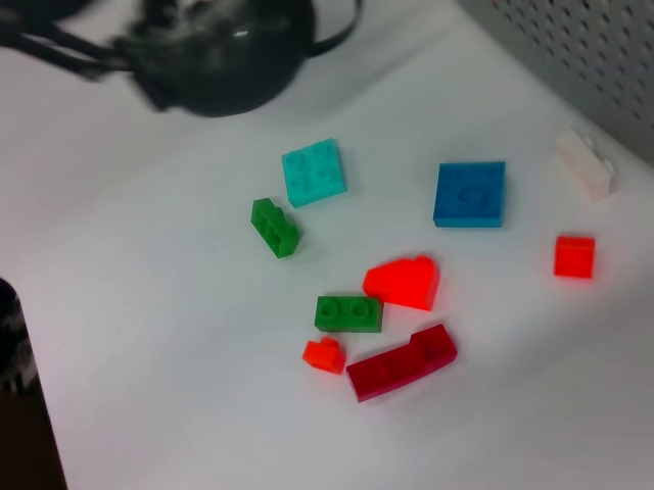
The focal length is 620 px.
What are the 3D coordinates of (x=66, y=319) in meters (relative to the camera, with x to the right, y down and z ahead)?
(-0.157, 0.042, 0.368)

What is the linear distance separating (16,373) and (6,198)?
1.02 metres

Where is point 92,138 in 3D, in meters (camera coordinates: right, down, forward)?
(-0.165, -0.075, 0.426)

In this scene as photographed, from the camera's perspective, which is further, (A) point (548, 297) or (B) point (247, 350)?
(B) point (247, 350)

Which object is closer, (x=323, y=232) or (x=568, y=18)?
(x=568, y=18)

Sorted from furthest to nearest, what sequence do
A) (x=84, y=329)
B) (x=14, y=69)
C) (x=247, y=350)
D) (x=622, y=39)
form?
1. (x=14, y=69)
2. (x=84, y=329)
3. (x=247, y=350)
4. (x=622, y=39)

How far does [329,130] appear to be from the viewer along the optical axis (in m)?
0.36

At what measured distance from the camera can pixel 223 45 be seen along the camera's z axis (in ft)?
0.81

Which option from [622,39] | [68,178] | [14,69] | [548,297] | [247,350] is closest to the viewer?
[622,39]

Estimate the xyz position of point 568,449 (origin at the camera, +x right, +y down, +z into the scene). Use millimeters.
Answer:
(95, 81, 252)

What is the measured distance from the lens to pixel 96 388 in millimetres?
341

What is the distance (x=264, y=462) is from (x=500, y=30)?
0.24 metres

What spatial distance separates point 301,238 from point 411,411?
0.363 feet

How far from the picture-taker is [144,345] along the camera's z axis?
0.34 m

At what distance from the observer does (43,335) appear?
0.37m

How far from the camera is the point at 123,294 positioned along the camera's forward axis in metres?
0.36

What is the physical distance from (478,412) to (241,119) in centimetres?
22.7

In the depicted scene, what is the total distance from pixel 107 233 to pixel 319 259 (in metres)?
0.14

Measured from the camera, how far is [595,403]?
256mm

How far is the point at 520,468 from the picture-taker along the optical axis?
10.02 inches

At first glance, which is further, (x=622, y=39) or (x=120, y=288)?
(x=120, y=288)

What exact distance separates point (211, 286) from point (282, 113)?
0.12 metres

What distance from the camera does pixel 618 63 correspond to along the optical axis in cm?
24.7
